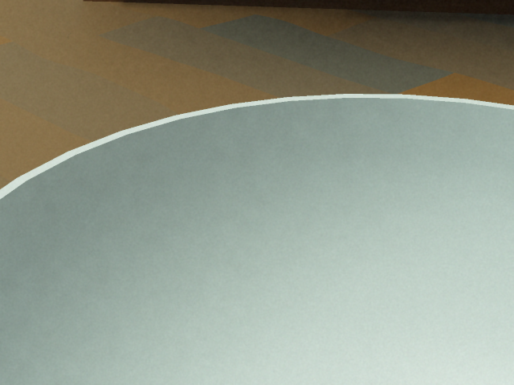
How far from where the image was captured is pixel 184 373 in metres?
0.234

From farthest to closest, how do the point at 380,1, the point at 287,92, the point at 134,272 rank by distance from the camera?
1. the point at 380,1
2. the point at 287,92
3. the point at 134,272

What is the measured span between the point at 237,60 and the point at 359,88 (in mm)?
82

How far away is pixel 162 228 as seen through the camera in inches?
9.45

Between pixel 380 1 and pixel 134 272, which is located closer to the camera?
pixel 134 272

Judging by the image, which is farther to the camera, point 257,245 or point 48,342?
point 257,245

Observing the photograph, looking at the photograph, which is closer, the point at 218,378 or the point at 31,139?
the point at 218,378

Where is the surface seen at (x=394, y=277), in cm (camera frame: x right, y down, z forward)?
(4.1, 2.5, 25.6)

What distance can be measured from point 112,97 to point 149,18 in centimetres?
14.2

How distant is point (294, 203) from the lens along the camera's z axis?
0.256 metres

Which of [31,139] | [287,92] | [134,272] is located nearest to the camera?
[134,272]

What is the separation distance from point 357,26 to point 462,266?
0.340m

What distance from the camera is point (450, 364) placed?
24.5 centimetres

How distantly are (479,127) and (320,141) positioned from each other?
1.80 inches

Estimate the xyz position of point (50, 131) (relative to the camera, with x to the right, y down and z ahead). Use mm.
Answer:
(-100, -29, 421)

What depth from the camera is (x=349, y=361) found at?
0.815ft

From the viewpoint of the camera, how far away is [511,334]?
24.2 cm

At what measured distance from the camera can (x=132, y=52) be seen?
52.4 cm

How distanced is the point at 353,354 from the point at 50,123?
236mm

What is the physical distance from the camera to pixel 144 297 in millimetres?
234

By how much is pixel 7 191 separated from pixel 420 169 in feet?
0.390

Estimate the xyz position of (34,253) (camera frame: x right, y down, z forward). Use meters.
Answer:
(-0.054, 0.015, 0.209)

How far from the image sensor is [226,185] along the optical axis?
0.816 feet
